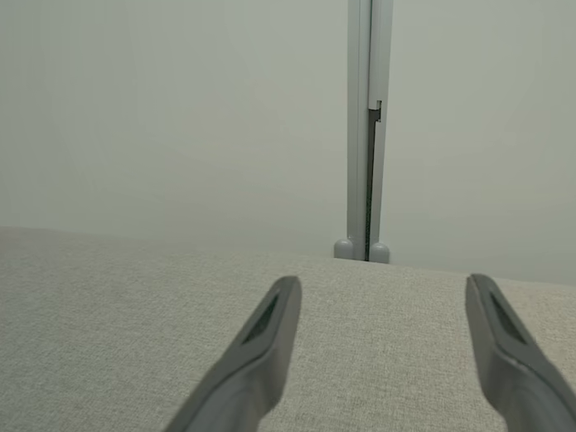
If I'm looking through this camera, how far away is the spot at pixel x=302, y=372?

28.2 cm

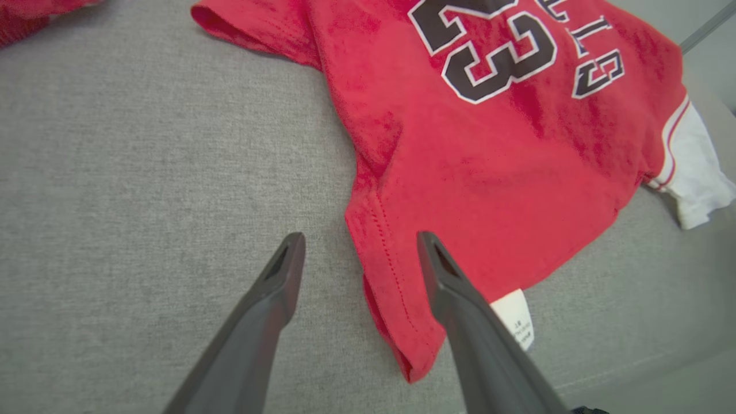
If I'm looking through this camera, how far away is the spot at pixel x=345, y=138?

17.4 cm

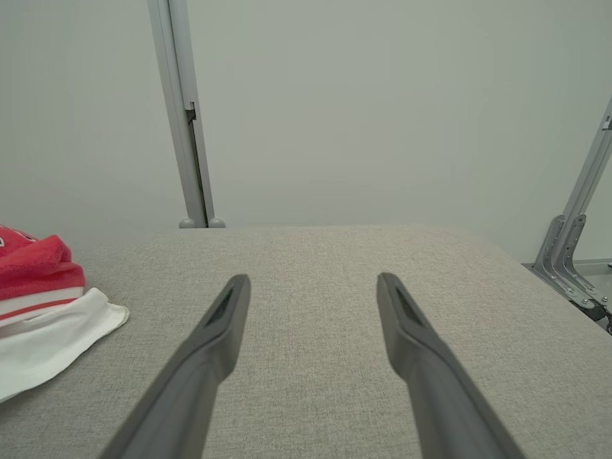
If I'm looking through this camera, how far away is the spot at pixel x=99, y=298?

25.3 cm

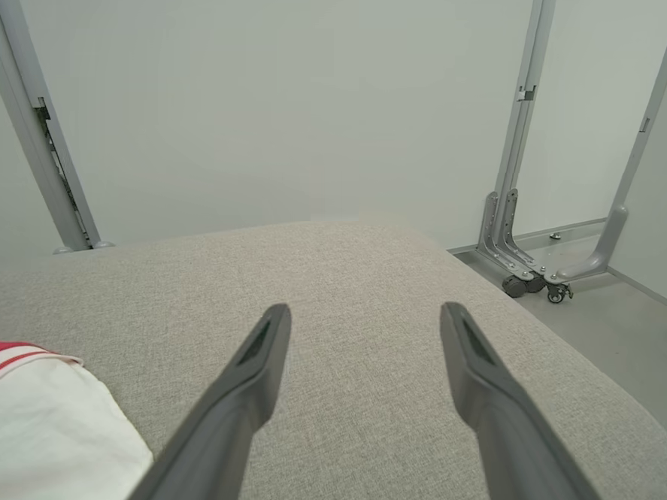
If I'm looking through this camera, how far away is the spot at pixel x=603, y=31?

96.6 cm

